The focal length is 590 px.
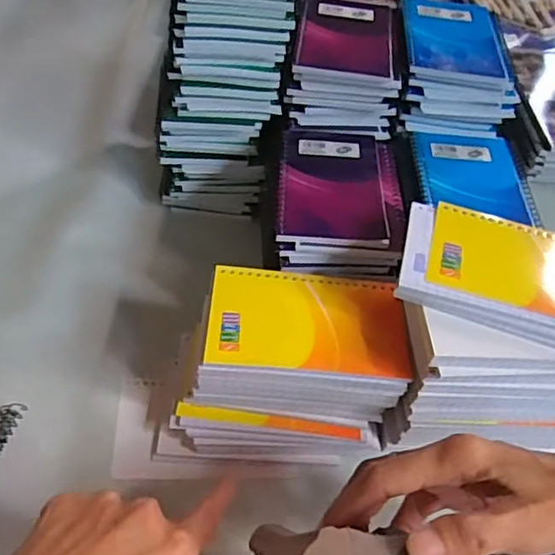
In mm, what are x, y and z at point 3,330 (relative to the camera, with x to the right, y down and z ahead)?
(-221, 43, 475)

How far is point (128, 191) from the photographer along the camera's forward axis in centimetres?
59.5

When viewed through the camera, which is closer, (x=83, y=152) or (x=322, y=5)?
(x=322, y=5)

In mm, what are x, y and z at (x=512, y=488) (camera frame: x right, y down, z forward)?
(109, 98, 282)

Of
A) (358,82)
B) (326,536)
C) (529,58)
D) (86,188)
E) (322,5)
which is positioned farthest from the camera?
(529,58)

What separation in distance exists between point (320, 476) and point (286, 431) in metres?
0.04

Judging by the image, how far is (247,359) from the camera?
1.215ft

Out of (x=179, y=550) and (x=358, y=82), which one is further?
(x=358, y=82)

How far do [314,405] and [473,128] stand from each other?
284 mm

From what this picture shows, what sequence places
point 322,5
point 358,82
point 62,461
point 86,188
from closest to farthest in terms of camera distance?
point 62,461 < point 358,82 < point 322,5 < point 86,188

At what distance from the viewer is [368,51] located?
49.7 centimetres

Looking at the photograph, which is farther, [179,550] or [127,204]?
[127,204]

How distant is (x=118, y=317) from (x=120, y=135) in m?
0.24

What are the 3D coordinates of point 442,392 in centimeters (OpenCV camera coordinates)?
(10.2, 7.1, 37.1)

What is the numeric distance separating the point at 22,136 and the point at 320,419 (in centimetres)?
45.4

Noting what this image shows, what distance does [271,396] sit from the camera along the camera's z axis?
394 millimetres

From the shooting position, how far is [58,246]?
540 millimetres

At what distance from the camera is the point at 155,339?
485 millimetres

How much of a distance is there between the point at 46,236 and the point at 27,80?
0.27 metres

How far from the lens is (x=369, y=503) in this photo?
297 millimetres

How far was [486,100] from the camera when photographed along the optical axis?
1.640 ft

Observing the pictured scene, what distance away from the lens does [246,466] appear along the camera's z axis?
42.3 centimetres
